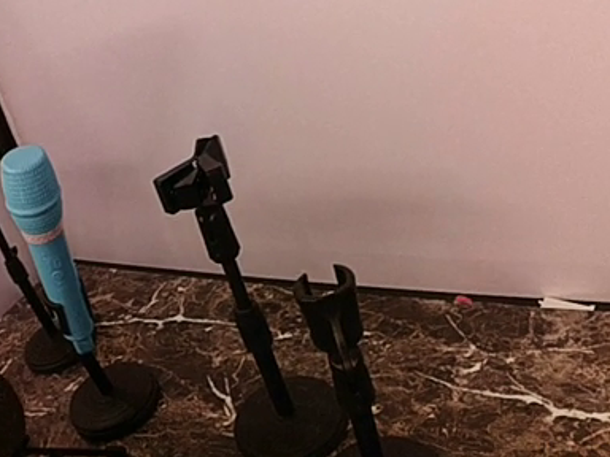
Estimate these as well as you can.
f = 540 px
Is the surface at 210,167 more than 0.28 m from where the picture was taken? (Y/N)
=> Y
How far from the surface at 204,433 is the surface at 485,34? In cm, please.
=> 47.1 cm
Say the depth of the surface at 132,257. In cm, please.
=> 87.1 cm
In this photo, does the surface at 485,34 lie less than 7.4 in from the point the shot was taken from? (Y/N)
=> N
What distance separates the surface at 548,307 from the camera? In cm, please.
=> 56.5 cm
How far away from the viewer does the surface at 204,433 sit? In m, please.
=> 0.510 m
